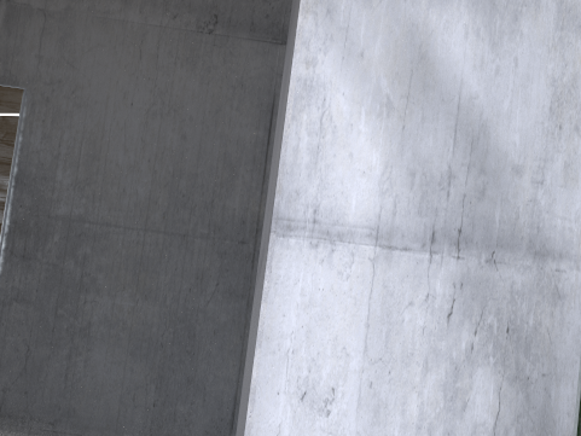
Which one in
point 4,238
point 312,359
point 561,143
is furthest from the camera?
point 4,238

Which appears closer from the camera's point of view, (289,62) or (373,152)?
(373,152)

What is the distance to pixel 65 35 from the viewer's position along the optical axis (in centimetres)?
493

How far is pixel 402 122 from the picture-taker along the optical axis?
1360 mm

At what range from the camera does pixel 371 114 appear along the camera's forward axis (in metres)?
1.36

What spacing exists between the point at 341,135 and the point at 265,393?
34 cm

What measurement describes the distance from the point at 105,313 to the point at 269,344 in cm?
348

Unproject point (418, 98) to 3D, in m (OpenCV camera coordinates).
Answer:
(0.16, -0.15, 1.37)

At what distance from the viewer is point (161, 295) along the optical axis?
470 centimetres

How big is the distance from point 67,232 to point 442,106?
3.57 meters

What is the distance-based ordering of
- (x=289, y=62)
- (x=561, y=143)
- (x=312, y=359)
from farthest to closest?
(x=289, y=62) → (x=561, y=143) → (x=312, y=359)

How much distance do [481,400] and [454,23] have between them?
0.48 meters

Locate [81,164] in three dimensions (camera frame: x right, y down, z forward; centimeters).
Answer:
(-94, -23, 480)

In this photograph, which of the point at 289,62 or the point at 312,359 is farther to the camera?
the point at 289,62

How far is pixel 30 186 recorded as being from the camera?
4761 millimetres

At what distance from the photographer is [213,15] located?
5001 mm

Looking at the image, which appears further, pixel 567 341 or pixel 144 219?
pixel 144 219

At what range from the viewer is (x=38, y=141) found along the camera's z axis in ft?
15.8

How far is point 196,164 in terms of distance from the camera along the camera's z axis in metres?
4.84

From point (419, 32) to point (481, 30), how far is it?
0.26ft

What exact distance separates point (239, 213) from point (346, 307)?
11.5ft

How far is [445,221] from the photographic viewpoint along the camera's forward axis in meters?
1.34

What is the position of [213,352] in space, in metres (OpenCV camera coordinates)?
(-0.34, 0.59, 4.66)
